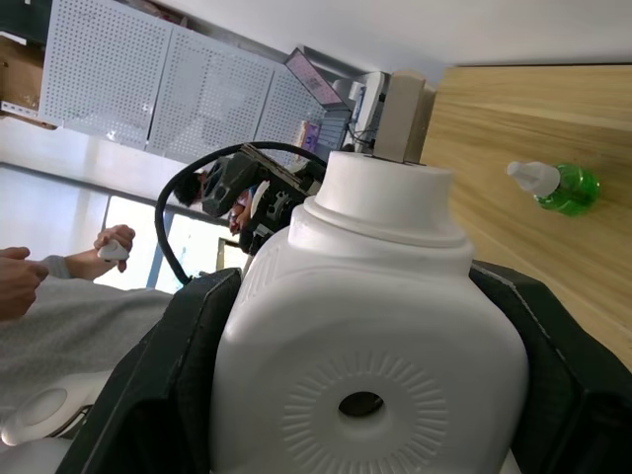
**Question:** Measure the straight-line distance from the bottle located at (565,188) to the white cap located at (538,178).
**Answer:** 3 cm

**Question:** Before I do anything, I need to know how wide the white cap located at (538,178) is.
**Answer:** 4 cm

**Question:** Could you tell me the width of the bottle located at (565,188)?
**Answer:** 4 cm

**Question:** What is the longest measurement of the bottle located at (565,188)?
**Answer:** 8 cm

**Question:** Could you estimate how far the bottle located at (565,188) is from the camera?
**Answer:** 33 cm

